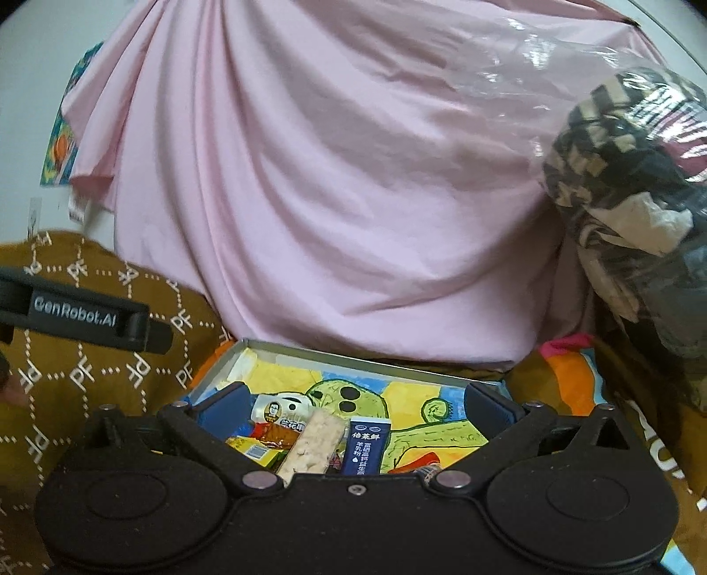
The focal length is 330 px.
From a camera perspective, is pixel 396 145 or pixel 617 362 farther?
pixel 396 145

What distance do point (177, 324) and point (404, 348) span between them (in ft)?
1.009

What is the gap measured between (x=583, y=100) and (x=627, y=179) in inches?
4.55

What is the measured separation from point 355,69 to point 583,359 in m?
0.561

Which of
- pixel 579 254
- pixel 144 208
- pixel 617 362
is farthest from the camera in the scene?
pixel 144 208

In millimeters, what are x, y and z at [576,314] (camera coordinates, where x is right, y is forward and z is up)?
(356, 453, -15)

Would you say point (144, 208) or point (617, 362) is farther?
point (144, 208)

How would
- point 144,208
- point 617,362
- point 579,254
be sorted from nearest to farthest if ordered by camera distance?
point 617,362 → point 579,254 → point 144,208

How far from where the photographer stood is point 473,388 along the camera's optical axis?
0.374ft

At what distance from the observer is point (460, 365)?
1.516 feet

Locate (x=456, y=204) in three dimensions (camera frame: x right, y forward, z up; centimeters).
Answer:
(15.2, 47.8, 15.6)

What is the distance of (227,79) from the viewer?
429 millimetres

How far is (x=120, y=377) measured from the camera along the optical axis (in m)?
0.293

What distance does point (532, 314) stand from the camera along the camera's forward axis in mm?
473

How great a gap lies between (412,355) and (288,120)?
1.284 ft

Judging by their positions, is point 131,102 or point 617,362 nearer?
point 617,362

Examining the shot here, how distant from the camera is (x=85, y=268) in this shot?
0.329 m

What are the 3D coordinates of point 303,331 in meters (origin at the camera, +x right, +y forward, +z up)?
(-0.074, 0.451, -0.036)

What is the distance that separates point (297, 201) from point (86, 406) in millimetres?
386

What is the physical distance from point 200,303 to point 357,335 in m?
0.227

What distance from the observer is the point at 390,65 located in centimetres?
44.3

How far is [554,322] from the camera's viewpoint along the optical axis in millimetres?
471

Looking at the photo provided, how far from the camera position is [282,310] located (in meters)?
0.447
